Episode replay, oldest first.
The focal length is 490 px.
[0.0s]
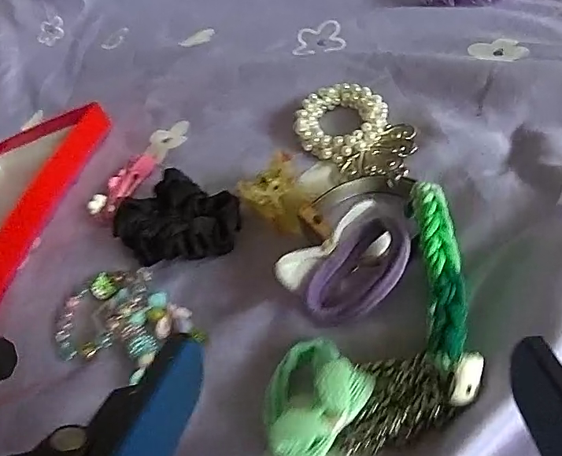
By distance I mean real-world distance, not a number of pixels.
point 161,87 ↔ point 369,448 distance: 35.4 cm
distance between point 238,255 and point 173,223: 4.0 cm
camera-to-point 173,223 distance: 25.6 cm
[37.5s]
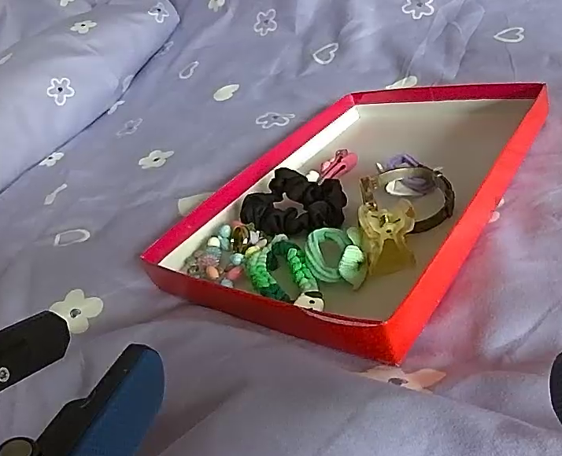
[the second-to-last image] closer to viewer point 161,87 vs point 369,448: Point 369,448
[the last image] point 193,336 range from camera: 24.0 cm
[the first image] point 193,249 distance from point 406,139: 12.8 cm
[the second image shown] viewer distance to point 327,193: 33.5 cm
